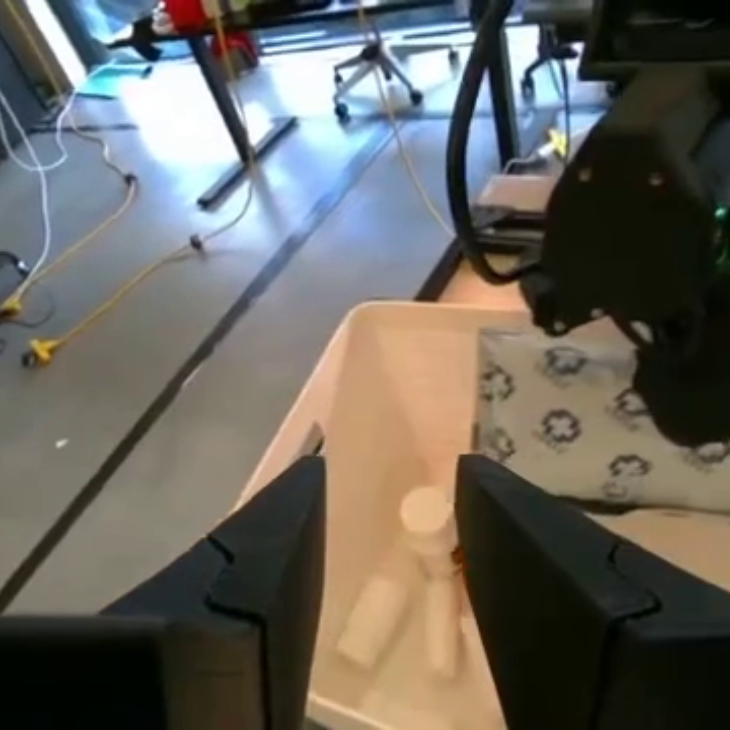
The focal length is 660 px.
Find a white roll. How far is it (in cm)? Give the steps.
Pixel: (382, 601)
Opposite edges: (353, 660), (393, 580)
Apparent size = √((393 − 353)² + (660 − 580)²) = 89 px
Physical size ≈ 7.2 cm
Depth = focal length × physical size ÷ apparent size = 660 × 7.2 ÷ 89 = 53.4 cm
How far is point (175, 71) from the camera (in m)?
4.309
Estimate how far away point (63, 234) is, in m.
3.146
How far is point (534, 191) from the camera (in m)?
0.913
